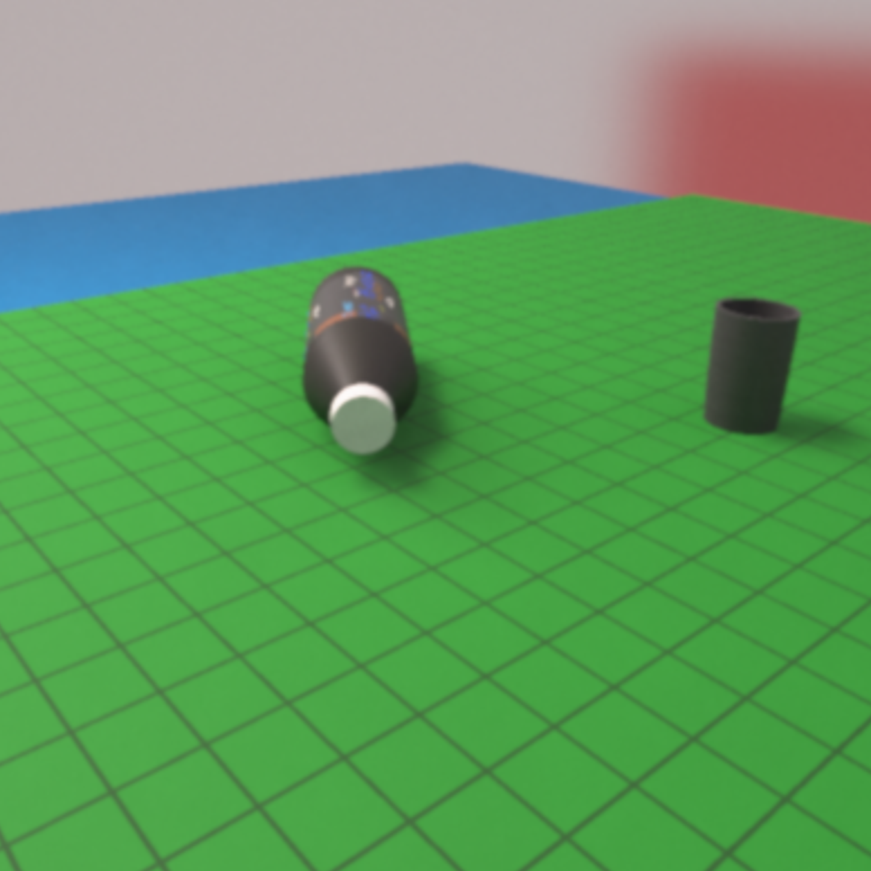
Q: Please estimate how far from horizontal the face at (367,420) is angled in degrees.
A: 90°
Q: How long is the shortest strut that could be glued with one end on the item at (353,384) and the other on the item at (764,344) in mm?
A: 164 millimetres
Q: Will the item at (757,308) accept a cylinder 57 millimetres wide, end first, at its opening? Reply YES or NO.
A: NO
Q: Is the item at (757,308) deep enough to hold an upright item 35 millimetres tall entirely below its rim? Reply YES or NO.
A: YES
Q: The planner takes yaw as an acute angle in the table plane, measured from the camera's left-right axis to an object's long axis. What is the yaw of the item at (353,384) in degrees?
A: 85°
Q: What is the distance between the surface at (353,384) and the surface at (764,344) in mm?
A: 219 millimetres
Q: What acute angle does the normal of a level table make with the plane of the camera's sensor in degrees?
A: 25°
